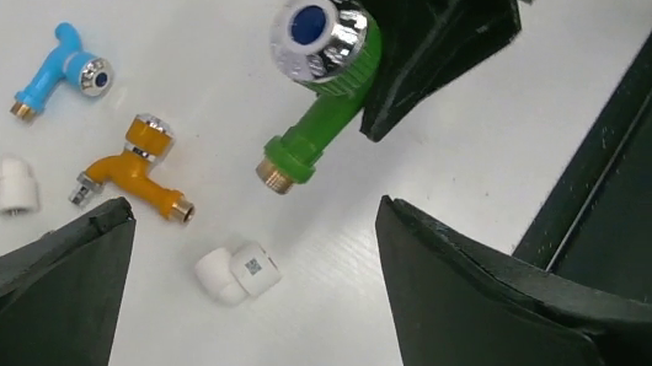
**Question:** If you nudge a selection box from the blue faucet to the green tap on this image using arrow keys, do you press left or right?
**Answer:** right

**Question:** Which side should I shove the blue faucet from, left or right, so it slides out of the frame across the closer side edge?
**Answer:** right

